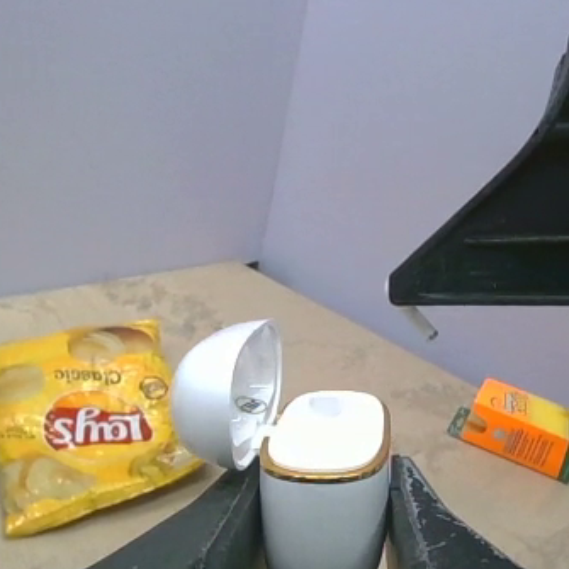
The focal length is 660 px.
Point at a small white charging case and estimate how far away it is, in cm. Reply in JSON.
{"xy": [323, 449], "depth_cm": 11.4}
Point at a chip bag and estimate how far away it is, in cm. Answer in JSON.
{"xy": [77, 398], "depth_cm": 53.8}
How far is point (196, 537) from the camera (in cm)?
9.5
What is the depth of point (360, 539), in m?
0.110
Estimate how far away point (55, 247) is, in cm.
73.8
